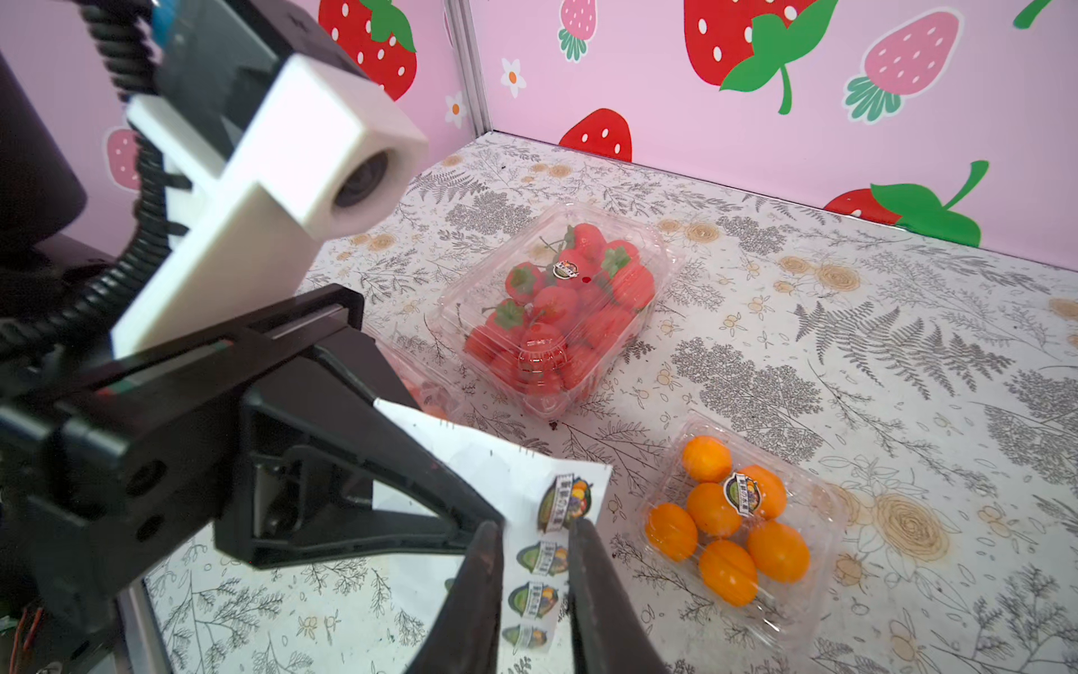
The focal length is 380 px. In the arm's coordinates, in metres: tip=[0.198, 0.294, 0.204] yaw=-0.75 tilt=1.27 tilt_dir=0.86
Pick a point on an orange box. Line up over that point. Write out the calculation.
Orange box: pixel (736, 524)
Where the gripper would land: (553, 601)
Offset right in the picture ≈ 0.109 m
Offset up in the picture ≈ 0.059 m
Picture right, in the arm's axes = (cos(yaw), sin(yaw)) = (cos(-0.75), sin(-0.75)) = (0.732, -0.682)
Picture up, in the arm's axes = (-sin(yaw), cos(yaw)) = (0.682, 0.732)
Move = offset right · picture right + offset up · picture up = 0.109 · (0.732, -0.682) + 0.059 · (0.682, 0.732) = (0.120, -0.031) m
New position = tip + move = (0.198, 0.294) + (0.120, -0.031) = (0.318, 0.263) m
Length of the move = √(0.120² + (-0.031)²) = 0.124 m
Lined up already (within 0.02 m)? 0.124 ≥ 0.02, so no
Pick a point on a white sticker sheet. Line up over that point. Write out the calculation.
White sticker sheet: pixel (497, 472)
Where the gripper would land: (553, 601)
Offset right in the picture ≈ -0.011 m
Offset up in the picture ≈ 0.018 m
Picture right, in the arm's axes = (cos(yaw), sin(yaw)) = (cos(-0.75), sin(-0.75)) = (0.732, -0.682)
Picture up, in the arm's axes = (-sin(yaw), cos(yaw)) = (0.682, 0.732)
Move = offset right · picture right + offset up · picture up = -0.011 · (0.732, -0.682) + 0.018 · (0.682, 0.732) = (0.004, 0.021) m
New position = tip + move = (0.198, 0.294) + (0.004, 0.021) = (0.202, 0.315) m
Length of the move = √(0.004² + 0.021²) = 0.021 m
Lined up already (within 0.02 m)? 0.021 ≥ 0.02, so no
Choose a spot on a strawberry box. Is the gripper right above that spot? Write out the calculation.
Strawberry box: pixel (561, 314)
Where the gripper would land: (553, 601)
Offset right in the picture ≈ 0.008 m
Offset up in the picture ≈ 0.213 m
Picture right, in the arm's axes = (cos(yaw), sin(yaw)) = (cos(-0.75), sin(-0.75)) = (0.732, -0.682)
Picture up, in the arm's axes = (-sin(yaw), cos(yaw)) = (0.682, 0.732)
Move = offset right · picture right + offset up · picture up = 0.008 · (0.732, -0.682) + 0.213 · (0.682, 0.732) = (0.151, 0.150) m
New position = tip + move = (0.198, 0.294) + (0.151, 0.150) = (0.349, 0.444) m
Length of the move = √(0.151² + 0.150²) = 0.213 m
Lined up (within 0.02 m)? 0.213 ≥ 0.02, so no
